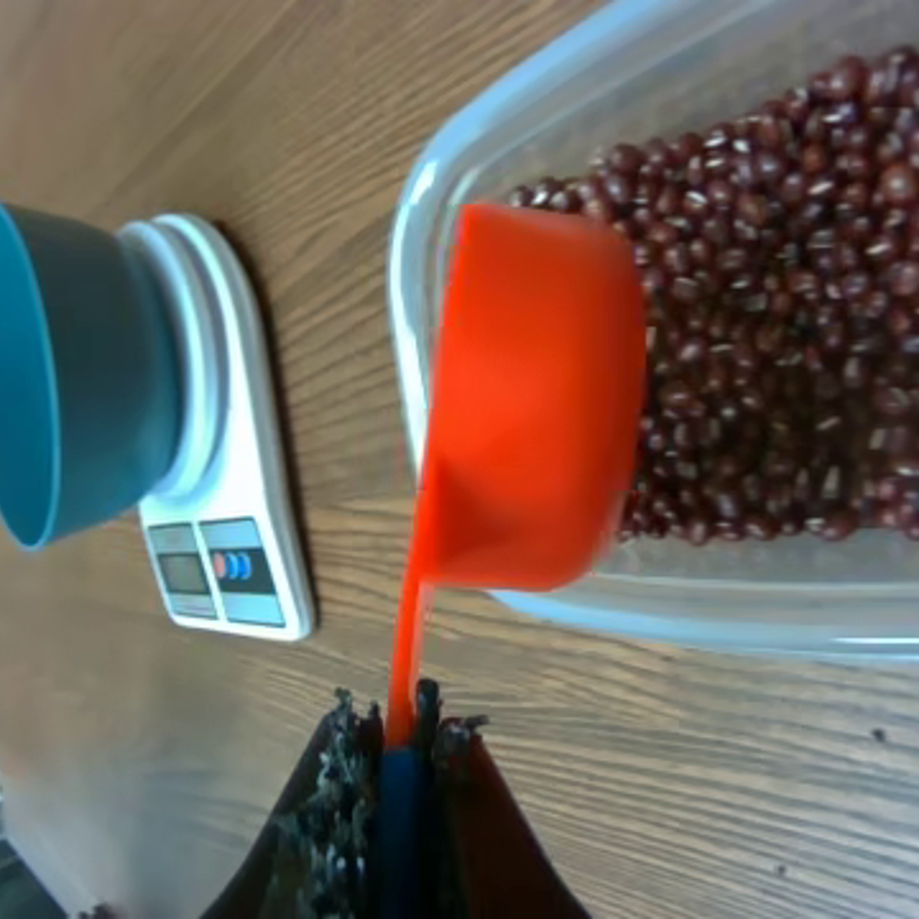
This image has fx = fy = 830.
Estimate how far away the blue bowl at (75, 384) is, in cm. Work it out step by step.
True size ~ 13.9 cm
Edges: (41, 212), (99, 521)
Size in the image = sqrt((99 - 41)**2 + (521 - 212)**2) = 314 px
Depth = focal length * true size / size in the image = 830 * 13.9 / 314 = 36.7 cm
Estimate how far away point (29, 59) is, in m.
0.64
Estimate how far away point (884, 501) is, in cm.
16.0
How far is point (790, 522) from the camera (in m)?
0.17
